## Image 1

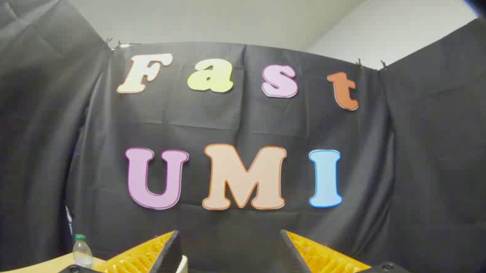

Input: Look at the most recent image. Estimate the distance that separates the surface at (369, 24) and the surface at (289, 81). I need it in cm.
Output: About 110.6 cm
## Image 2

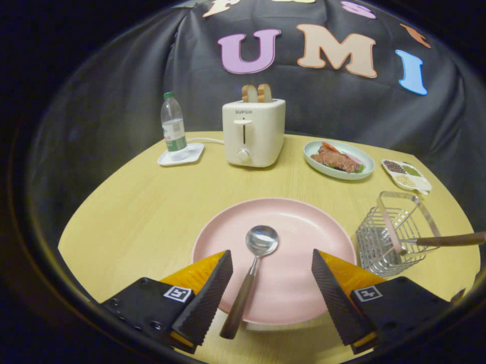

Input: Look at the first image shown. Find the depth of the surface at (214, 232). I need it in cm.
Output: About 74.8 cm
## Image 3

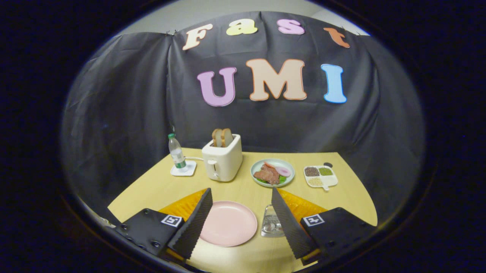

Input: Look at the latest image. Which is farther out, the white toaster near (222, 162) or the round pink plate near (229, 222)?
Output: The white toaster
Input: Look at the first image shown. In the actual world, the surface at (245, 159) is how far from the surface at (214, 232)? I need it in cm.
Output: About 38.5 cm
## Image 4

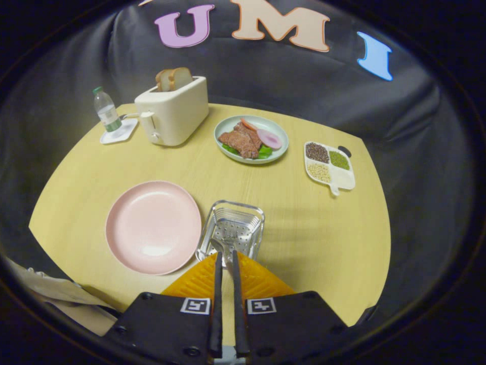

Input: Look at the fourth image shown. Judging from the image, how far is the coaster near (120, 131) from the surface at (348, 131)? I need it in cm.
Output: About 92.5 cm
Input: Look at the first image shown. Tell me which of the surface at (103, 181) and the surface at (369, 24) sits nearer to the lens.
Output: The surface at (103, 181)
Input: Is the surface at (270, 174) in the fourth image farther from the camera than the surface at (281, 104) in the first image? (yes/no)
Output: No
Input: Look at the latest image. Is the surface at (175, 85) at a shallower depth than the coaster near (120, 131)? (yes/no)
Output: Yes
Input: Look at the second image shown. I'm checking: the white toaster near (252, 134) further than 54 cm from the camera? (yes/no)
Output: No
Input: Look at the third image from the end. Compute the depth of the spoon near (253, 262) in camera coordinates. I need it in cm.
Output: About 18.9 cm
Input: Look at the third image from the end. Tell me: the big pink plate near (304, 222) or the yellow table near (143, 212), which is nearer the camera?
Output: The big pink plate
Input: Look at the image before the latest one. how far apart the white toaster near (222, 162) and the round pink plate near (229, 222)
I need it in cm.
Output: About 26.3 cm
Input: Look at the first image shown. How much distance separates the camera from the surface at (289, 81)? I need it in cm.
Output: About 101.8 cm
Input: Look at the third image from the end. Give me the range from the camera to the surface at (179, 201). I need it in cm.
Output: About 32.4 cm
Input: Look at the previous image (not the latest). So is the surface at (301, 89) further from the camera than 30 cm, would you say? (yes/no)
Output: Yes
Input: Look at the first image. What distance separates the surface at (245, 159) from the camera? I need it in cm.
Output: About 86.1 cm
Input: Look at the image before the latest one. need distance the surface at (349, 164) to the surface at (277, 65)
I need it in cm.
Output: About 89.9 cm
